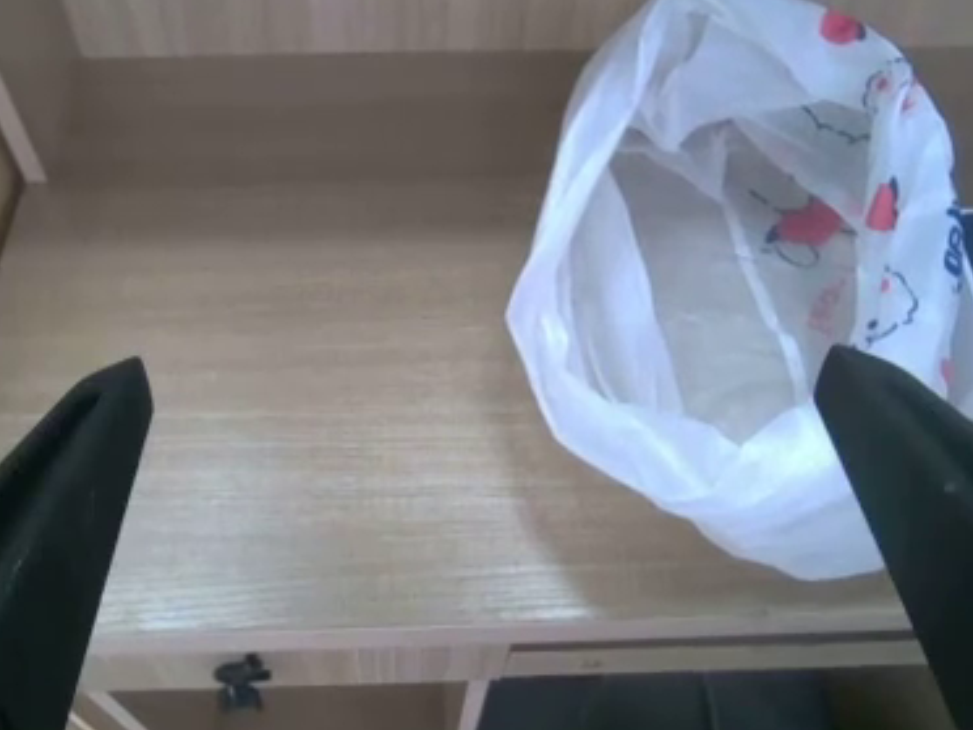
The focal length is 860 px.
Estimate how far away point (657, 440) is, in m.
0.397
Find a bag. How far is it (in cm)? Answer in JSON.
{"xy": [744, 325], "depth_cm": 53.2}
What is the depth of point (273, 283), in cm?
54.7
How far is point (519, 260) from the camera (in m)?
0.565
